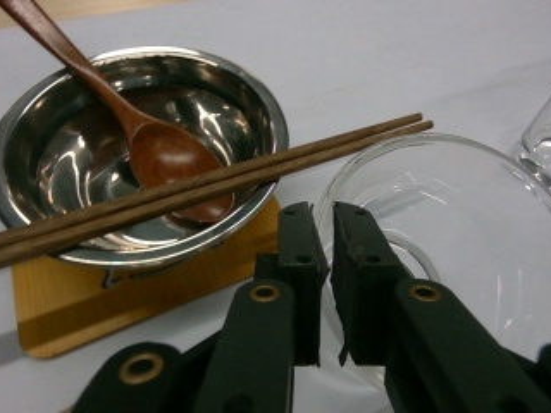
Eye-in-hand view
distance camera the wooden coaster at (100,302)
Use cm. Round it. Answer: 18 centimetres
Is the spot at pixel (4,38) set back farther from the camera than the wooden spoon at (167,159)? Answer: Yes
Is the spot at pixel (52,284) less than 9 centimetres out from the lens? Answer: No
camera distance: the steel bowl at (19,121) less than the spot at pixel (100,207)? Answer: No
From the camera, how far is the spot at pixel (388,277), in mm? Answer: 77 millimetres
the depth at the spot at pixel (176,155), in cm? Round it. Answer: 21 centimetres
